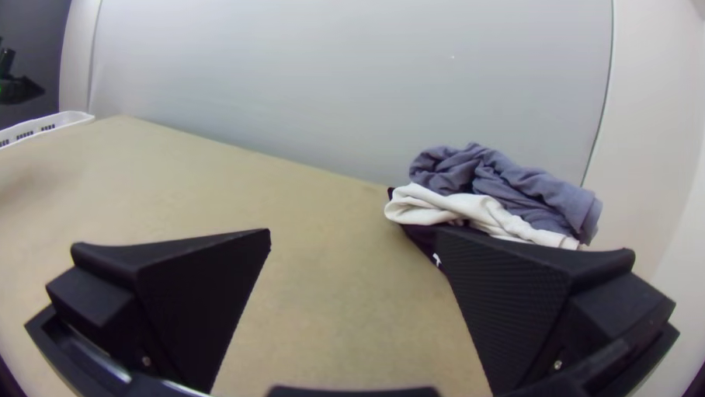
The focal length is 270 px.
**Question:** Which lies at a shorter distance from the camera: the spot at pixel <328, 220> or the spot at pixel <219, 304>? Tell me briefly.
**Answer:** the spot at pixel <219, 304>

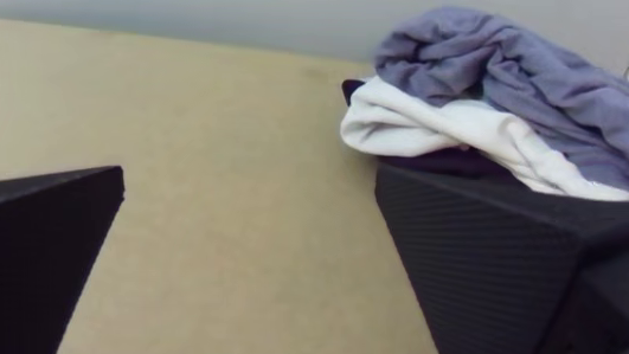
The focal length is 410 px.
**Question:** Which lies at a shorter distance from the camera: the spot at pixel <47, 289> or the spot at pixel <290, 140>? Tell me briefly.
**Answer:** the spot at pixel <47, 289>

